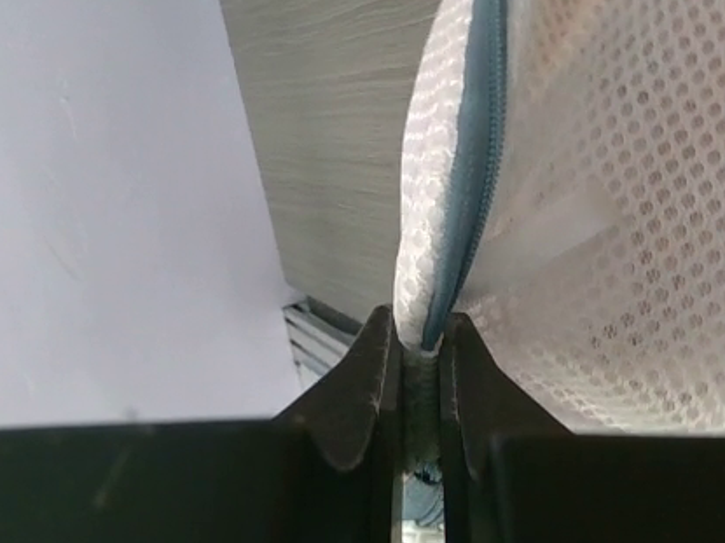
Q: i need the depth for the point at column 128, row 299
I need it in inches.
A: Estimated at 30.2 inches.
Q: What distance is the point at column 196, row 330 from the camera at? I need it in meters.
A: Approximately 0.807 meters.
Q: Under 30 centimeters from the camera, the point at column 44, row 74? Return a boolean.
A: false
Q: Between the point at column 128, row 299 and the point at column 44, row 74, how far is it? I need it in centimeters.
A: Approximately 24.1 centimeters.
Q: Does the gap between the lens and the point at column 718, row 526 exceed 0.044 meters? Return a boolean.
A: false
